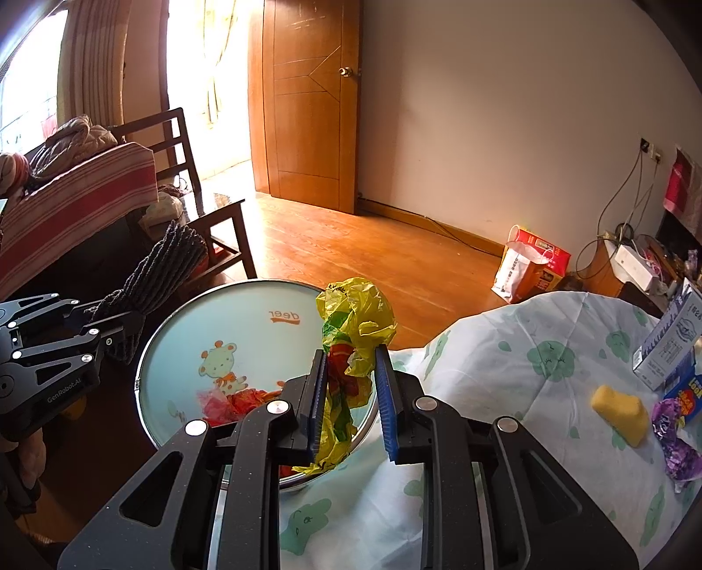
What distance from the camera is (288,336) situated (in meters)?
0.33

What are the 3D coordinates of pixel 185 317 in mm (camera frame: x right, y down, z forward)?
(-174, 32, 253)

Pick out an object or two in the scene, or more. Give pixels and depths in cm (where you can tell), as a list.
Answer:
- yellow sponge (621, 414)
- white carton (671, 342)
- pale blue enamel basin (245, 328): 31.7 cm
- yellow plastic bag (351, 346): 11.8 cm
- purple wrapper (678, 443)
- tabletop (504, 351): 20.3 cm

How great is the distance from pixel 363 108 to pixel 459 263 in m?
1.12

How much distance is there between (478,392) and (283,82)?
2.03 metres

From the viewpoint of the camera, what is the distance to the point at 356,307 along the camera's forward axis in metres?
0.13

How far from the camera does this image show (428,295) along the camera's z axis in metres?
1.21

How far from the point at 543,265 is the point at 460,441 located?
1346mm

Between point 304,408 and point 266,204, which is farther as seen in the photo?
point 266,204

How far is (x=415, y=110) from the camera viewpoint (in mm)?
1294

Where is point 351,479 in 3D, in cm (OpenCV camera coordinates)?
(0.3, 14.2, 16.3)

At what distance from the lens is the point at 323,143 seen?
5.258ft

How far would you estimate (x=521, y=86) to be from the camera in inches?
34.64

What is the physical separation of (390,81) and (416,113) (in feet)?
0.85

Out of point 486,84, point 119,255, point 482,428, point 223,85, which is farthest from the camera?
point 223,85

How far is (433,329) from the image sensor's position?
1.05m

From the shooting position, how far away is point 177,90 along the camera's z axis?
196.8 cm

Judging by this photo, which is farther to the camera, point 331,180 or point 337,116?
point 331,180
